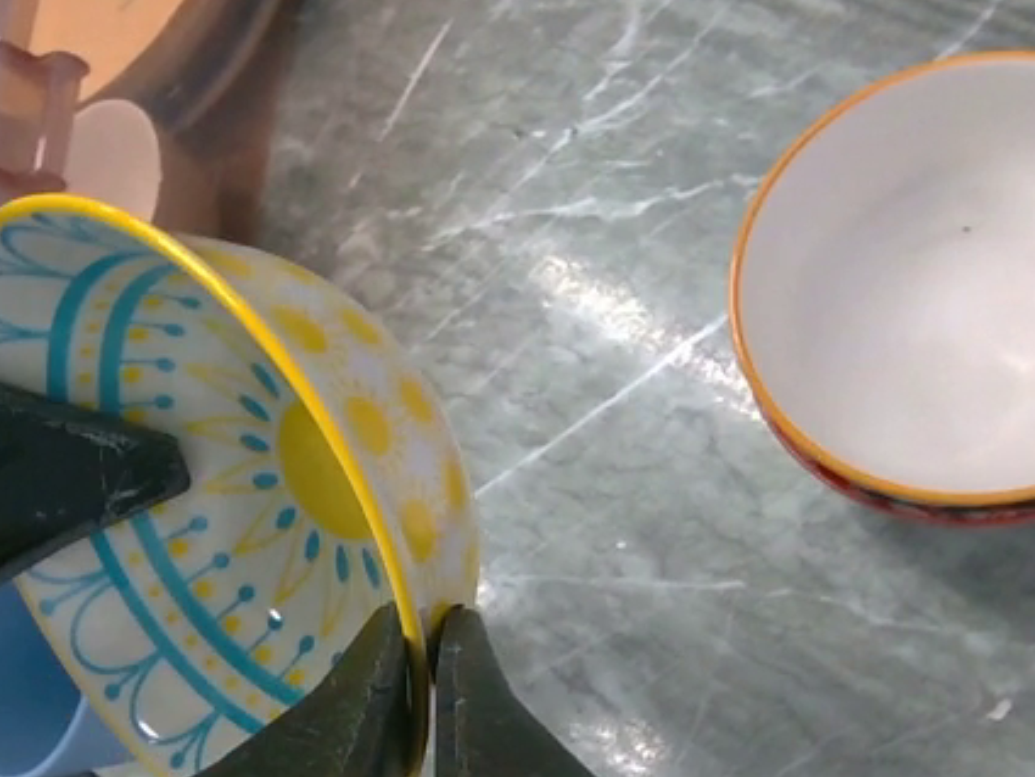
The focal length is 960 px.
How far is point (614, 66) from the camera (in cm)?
37.9
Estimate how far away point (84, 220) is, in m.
0.145
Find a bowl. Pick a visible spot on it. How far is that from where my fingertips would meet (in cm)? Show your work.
Where the fingertips would meet: pixel (424, 633), depth ≈ 14.9 cm
Bowl: pixel (972, 288), depth ≈ 26.8 cm
Ahead = object depth − fingertip depth = 26.8 − 14.9 = 11.9 cm
Right of the fingertips ≈ 15.0 cm
Down from the fingertips ≈ -8.2 cm
Straight-line distance = √(ahead² + right² + down²) = √(11.9² + 15.0² + (-8.2)²) = 20.8 cm
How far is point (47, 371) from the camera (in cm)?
18.6
